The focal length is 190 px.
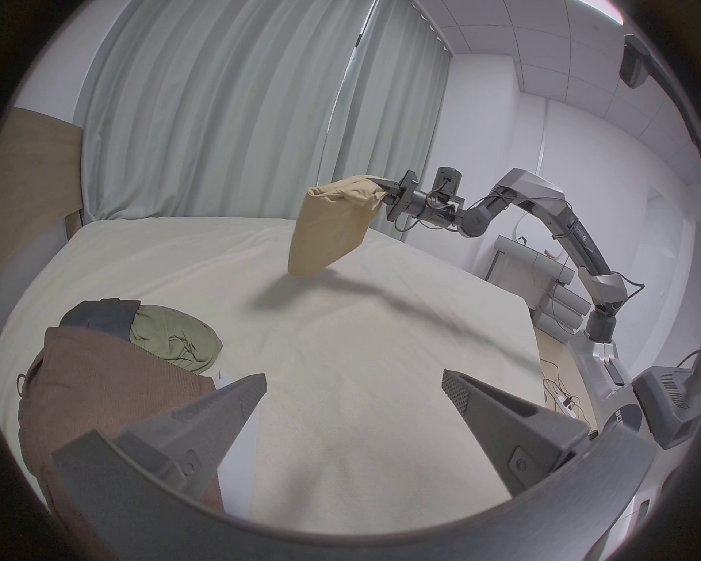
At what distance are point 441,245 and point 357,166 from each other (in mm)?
1321

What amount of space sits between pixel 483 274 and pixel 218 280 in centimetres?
263.5

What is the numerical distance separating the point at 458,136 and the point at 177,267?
102.81 inches

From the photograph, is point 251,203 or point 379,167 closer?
point 251,203

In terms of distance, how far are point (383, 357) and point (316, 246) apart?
0.707ft

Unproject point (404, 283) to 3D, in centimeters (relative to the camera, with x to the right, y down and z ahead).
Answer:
(17.9, 0.9, 61.7)

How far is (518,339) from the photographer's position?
44.7 cm

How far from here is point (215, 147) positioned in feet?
2.39

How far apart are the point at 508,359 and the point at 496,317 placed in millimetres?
249

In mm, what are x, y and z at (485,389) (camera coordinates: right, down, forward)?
(57, 46, 62)

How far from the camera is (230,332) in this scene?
0.26 m

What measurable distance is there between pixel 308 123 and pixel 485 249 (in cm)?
229.8

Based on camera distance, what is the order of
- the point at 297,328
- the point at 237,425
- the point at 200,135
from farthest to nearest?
1. the point at 200,135
2. the point at 297,328
3. the point at 237,425

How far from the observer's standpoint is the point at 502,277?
202.0cm

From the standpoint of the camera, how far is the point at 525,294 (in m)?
1.89

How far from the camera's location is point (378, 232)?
1.55 m

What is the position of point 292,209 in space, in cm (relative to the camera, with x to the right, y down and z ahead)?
(-40.7, -50.3, 125.1)

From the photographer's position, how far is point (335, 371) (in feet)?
0.84

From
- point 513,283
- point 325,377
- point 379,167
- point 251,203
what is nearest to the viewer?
point 325,377

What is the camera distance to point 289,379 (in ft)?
0.74

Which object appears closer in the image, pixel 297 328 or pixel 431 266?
pixel 297 328

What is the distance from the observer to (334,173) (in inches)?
52.45

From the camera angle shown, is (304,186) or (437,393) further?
(304,186)
